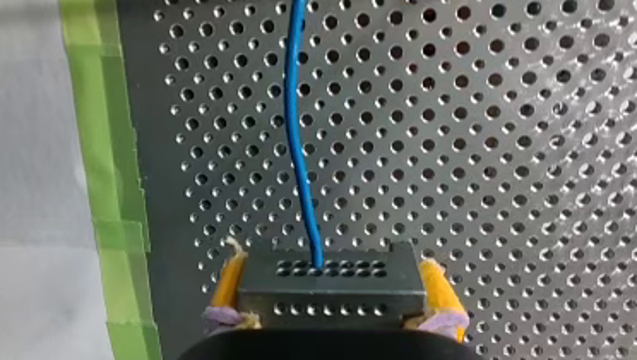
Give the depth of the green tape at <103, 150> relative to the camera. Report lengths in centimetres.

The depth is 37.7 centimetres.

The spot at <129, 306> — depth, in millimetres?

Its depth is about 420 millimetres.

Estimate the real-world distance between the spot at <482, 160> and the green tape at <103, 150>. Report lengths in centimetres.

Roughly 26.6 centimetres.

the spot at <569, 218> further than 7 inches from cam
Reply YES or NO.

YES

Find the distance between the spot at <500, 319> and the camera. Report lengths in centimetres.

Its depth is about 37.8 centimetres.

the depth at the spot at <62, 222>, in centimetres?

40.6 centimetres or so.

